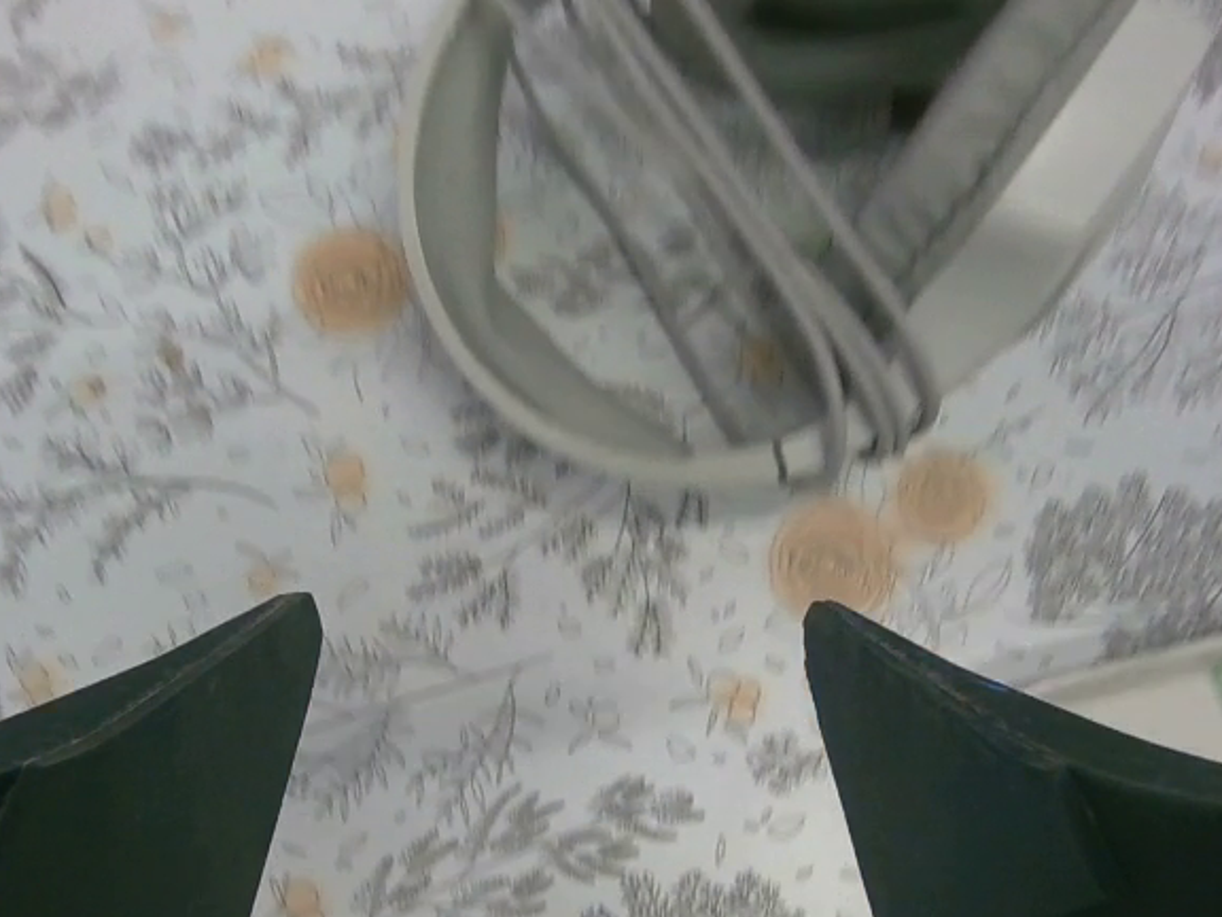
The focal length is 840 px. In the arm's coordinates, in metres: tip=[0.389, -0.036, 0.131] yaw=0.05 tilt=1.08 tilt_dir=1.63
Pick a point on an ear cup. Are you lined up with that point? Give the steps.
Ear cup: pixel (1000, 100)
Going straight down, the gripper lands at: (566, 646)
Offset right in the picture ≈ 0.096 m
Offset up in the picture ≈ 0.112 m
Picture right, in the arm's axes = (cos(yaw), sin(yaw)) = (cos(0.05), sin(0.05)) = (0.999, 0.050)
Picture up, in the arm's axes = (-sin(yaw), cos(yaw)) = (-0.050, 0.999)
Move = offset right * picture right + offset up * picture up = 0.096 * (0.999, 0.050) + 0.112 * (-0.050, 0.999) = (0.090, 0.117) m
New position = tip + move = (0.389, -0.036) + (0.090, 0.117) = (0.479, 0.081) m
Length of the move = sqrt(0.090^2 + 0.117^2) = 0.148 m
Lined up (within 0.02 m)? 0.148 >= 0.02, so no
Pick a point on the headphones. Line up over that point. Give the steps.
Headphones: pixel (1046, 96)
Going straight down, the gripper lands at: (566, 646)
Offset right in the picture ≈ 0.105 m
Offset up in the picture ≈ 0.112 m
Picture right, in the arm's axes = (cos(yaw), sin(yaw)) = (cos(0.05), sin(0.05)) = (0.999, 0.050)
Picture up, in the arm's axes = (-sin(yaw), cos(yaw)) = (-0.050, 0.999)
Move = offset right * picture right + offset up * picture up = 0.105 * (0.999, 0.050) + 0.112 * (-0.050, 0.999) = (0.099, 0.117) m
New position = tip + move = (0.389, -0.036) + (0.099, 0.117) = (0.488, 0.081) m
Length of the move = sqrt(0.099^2 + 0.117^2) = 0.153 m
Lined up before moving (within 0.02 m)? 0.153 >= 0.02, so no
